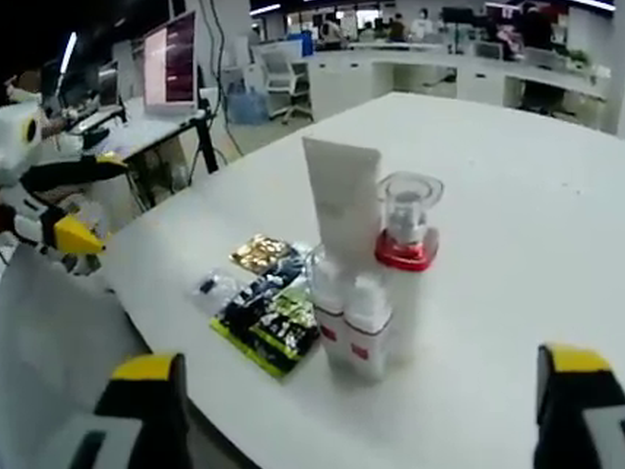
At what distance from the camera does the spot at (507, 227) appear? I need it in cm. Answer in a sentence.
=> The spot at (507, 227) lies at roughly 36.7 cm from the camera.
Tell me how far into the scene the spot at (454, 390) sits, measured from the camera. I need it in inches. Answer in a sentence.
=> The camera is separated from the spot at (454, 390) by 8.5 in.
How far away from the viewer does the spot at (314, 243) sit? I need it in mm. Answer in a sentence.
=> In this image, the depth of the spot at (314, 243) is roughly 410 mm.
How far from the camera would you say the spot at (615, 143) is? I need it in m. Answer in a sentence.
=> The z-distance from the camera to the spot at (615, 143) is 0.555 m.
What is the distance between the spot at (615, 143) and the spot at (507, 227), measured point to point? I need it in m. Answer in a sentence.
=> A straight line from the spot at (615, 143) to the spot at (507, 227) would be 0.710 m long.
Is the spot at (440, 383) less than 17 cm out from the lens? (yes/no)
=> No
